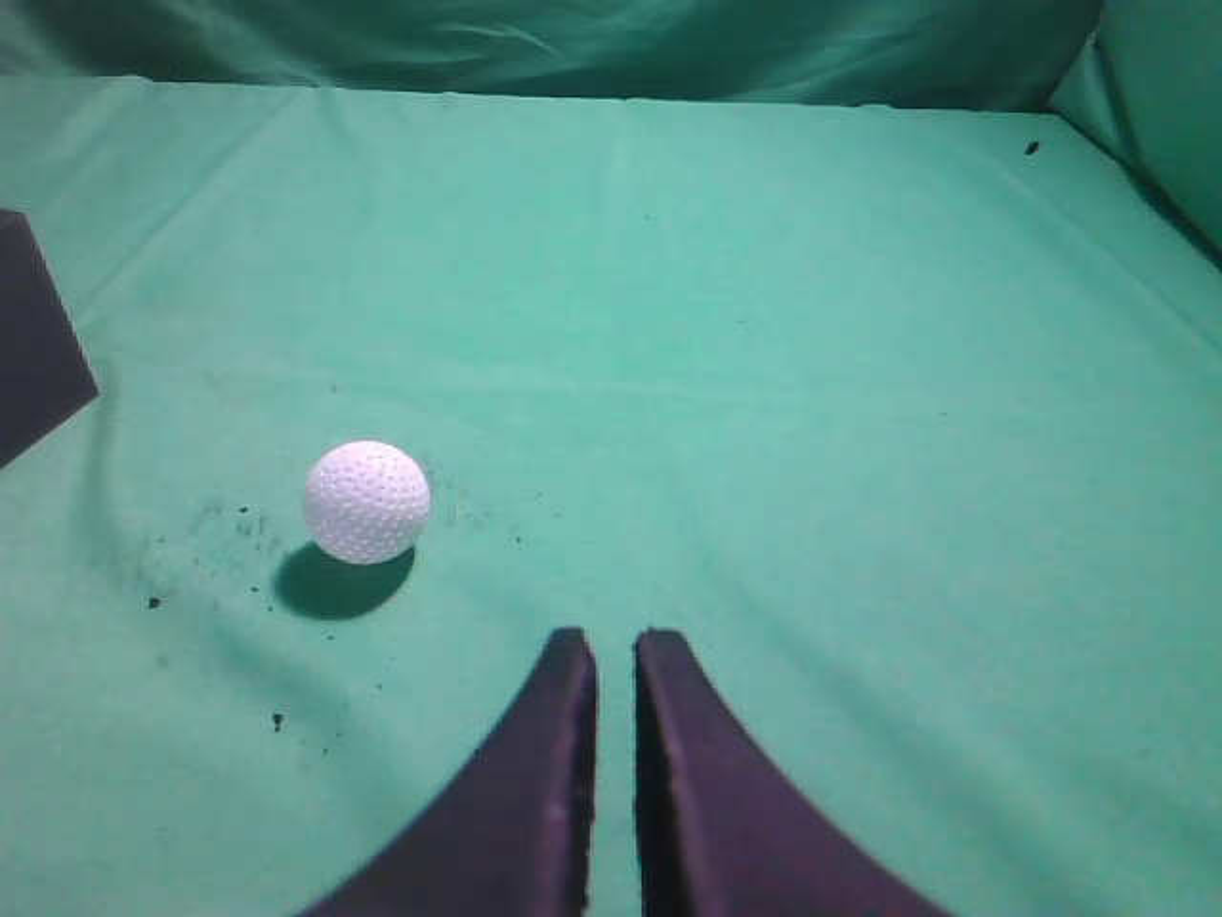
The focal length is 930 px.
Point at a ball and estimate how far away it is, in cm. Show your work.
Position in the image: (367, 503)
Endpoints: (304, 503), (430, 503)
Size in pixels = 430 - 304 = 126 px
Physical size ≈ 3.8 cm
Distance from the camera = focal length * physical size / size in pixels = 930 * 3.8 / 126 = 28.0 cm
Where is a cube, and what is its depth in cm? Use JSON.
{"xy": [27, 337], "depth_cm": 34.1}
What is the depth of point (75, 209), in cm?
51.8
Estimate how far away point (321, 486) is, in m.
0.284
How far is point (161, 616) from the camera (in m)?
0.289
